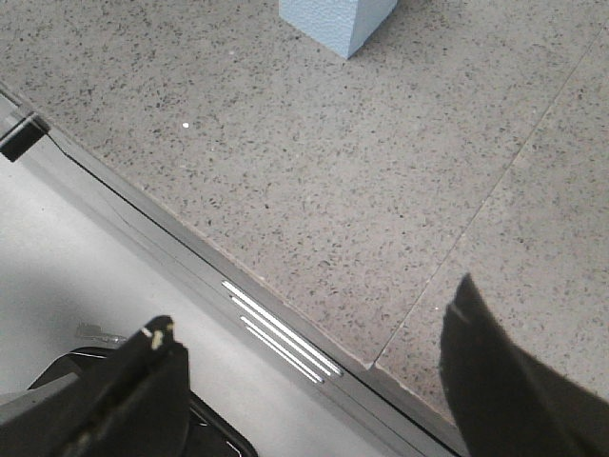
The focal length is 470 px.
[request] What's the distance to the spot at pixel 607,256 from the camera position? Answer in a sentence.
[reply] The spot at pixel 607,256 has a depth from the camera of 11.0in.
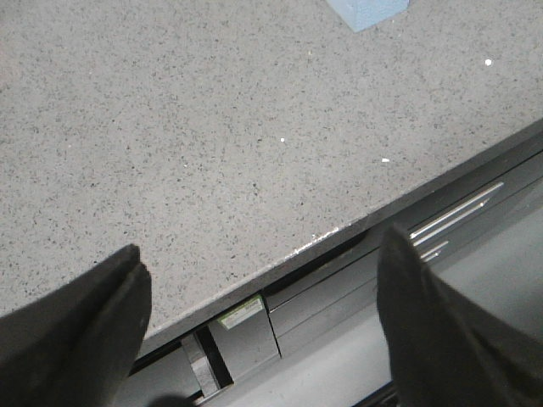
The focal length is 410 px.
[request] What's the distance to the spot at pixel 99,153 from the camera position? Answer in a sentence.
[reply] The spot at pixel 99,153 has a depth from the camera of 13.6in.
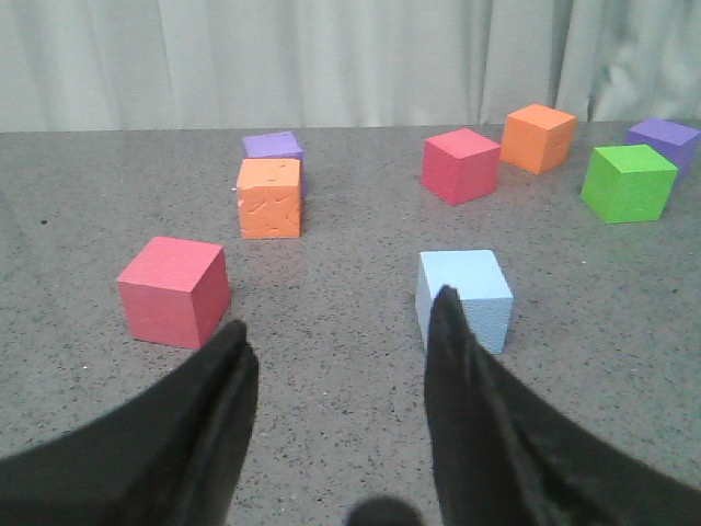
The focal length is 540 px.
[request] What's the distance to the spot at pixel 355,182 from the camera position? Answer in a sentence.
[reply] The spot at pixel 355,182 has a depth from the camera of 25.7in.
